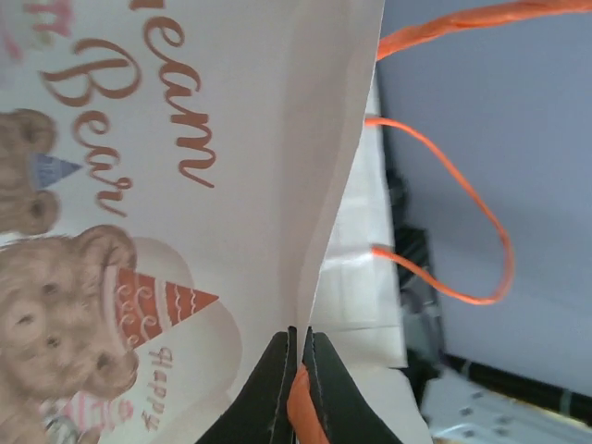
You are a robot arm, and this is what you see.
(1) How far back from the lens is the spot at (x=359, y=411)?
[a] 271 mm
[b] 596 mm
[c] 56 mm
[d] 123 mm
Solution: c
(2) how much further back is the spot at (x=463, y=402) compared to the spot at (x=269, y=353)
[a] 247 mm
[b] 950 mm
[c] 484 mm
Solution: a
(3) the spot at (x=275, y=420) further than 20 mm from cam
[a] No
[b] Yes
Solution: b
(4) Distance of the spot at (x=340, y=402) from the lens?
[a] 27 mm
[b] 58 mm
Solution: b
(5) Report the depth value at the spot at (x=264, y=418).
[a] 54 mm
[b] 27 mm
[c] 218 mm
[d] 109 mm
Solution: a
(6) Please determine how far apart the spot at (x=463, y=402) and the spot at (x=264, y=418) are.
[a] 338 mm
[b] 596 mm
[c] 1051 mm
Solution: a
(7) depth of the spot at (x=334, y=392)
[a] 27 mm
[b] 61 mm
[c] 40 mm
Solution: b
